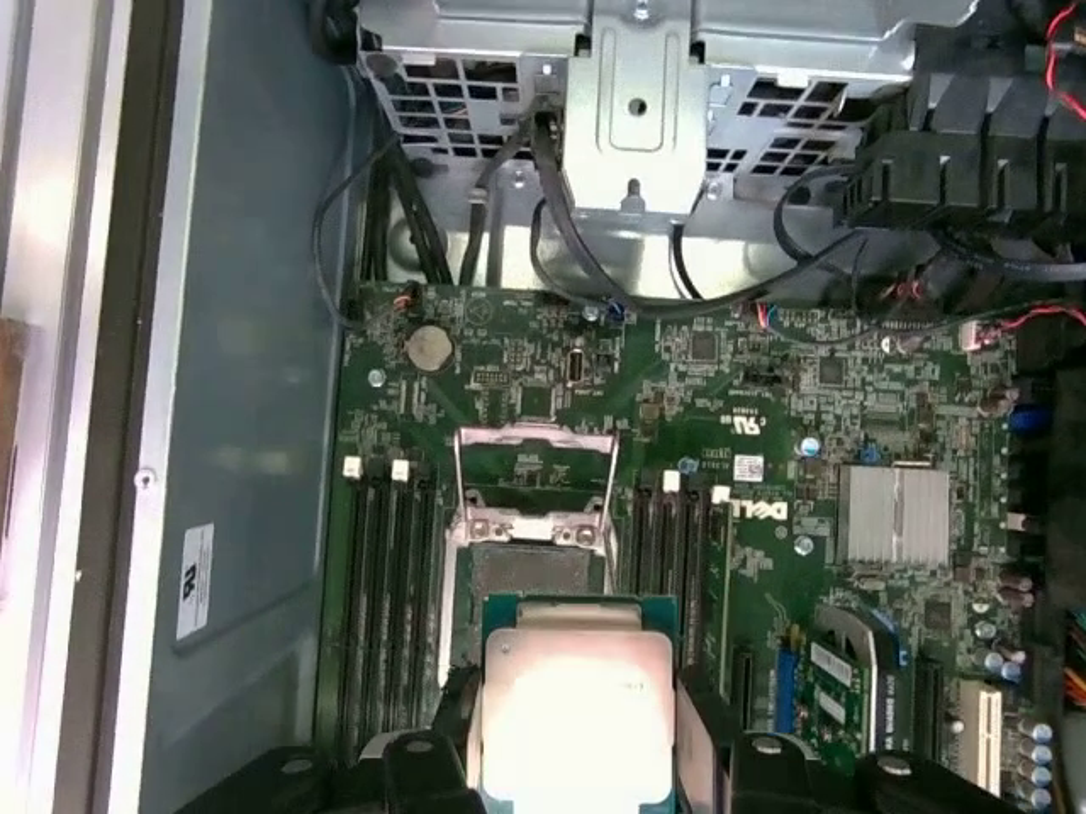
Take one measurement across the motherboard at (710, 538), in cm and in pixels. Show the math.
Physical span ≈ 30.1 cm
Opposite edges: (329, 516), (1003, 556)
Span in the image = √((1003 - 329)² + (556 - 516)²) = 675 px
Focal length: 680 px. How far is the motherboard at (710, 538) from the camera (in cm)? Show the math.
Distance from the camera = focal length × physical span / span in the image = 680 × 30.1 / 675 = 30.3 cm
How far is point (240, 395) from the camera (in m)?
0.204
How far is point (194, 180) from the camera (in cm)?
15.6
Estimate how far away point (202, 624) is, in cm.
19.3
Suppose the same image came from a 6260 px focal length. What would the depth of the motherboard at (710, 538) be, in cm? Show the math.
Distance from the camera = focal length × physical span / span in the image = 6260 × 30.1 / 675 = 279.1 cm
